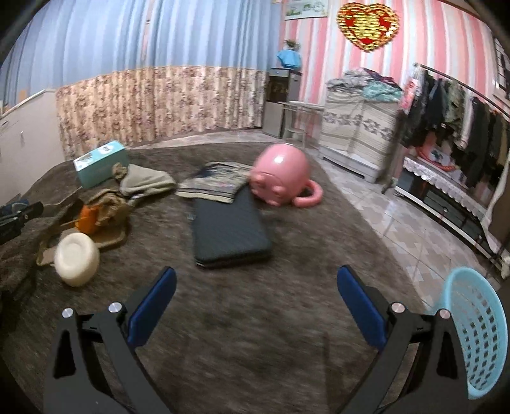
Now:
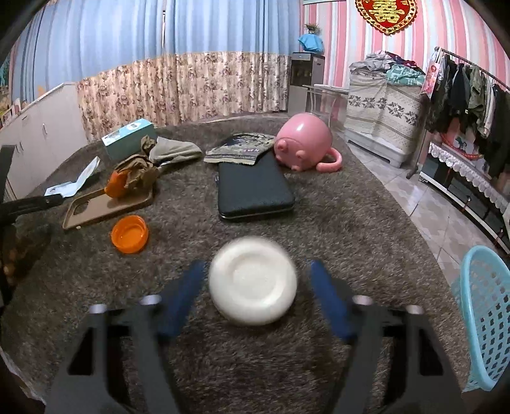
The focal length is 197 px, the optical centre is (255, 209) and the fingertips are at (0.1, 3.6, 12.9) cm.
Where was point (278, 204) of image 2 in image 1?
[256, 250]
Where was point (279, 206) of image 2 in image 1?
[257, 252]
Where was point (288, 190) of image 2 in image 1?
[265, 234]
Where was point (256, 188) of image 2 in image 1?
[231, 231]
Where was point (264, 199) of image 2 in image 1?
[241, 245]
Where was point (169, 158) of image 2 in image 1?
[141, 190]
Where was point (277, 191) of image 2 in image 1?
[254, 235]
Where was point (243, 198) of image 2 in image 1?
[219, 243]
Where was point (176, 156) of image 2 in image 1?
[149, 188]
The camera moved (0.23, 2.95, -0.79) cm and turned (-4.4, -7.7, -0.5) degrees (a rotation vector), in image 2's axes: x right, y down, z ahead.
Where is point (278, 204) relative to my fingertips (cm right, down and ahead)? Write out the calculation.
Match in image 1: (256, 250)
Lens distortion: small
Without the rotation = (256, 250) rotated by (4.4, 7.7, 0.5) degrees = (282, 235)
Disparity in y = 235 - 204 = 31 px
Pixels from centre = 235 - 209 = 26 px
Depth = (focal length × move down - pixels from centre × move ahead) / disparity = (197 × 2.95 - 26 × (-0.79)) / 31 = (581.15 - (-20.54)) / 31 = 601.69 / 31 = 19.4 cm
Right of the camera = (x - centre x) × depth / focal length = (278 - 255) × 19.4 / 197 = 2.3 cm
Down from the camera = (y - centre y) × depth / focal length = (204 - 209) × 19.4 / 197 = -0.5 cm
From the fingertips = (right, down, depth) - fingertips = (2.3, -0.5, 19.4) - (0.1, 3.6, 12.9) = (2.2, -4.1, 6.5) cm
Between the fingers? no
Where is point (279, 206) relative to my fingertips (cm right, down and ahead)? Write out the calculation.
Match in image 1: (257, 252)
Lens distortion: small
Without the rotation = (257, 252) rotated by (4.4, 7.7, 0.5) degrees = (283, 237)
Disparity in y = 237 - 206 = 31 px
Pixels from centre = 237 - 209 = 28 px
Depth = (focal length × move down - pixels from centre × move ahead) / disparity = (197 × 2.95 - 28 × (-0.79)) / 31 = (581.15 - (-22.12)) / 31 = 603.27 / 31 = 19.5 cm
Right of the camera = (x - centre x) × depth / focal length = (279 - 255) × 19.5 / 197 = 2.4 cm
Down from the camera = (y - centre y) × depth / focal length = (206 - 209) × 19.5 / 197 = -0.3 cm
From the fingertips = (right, down, depth) - fingertips = (2.4, -0.3, 19.5) - (0.1, 3.6, 12.9) = (2.3, -3.9, 6.6) cm
Between the fingers? no
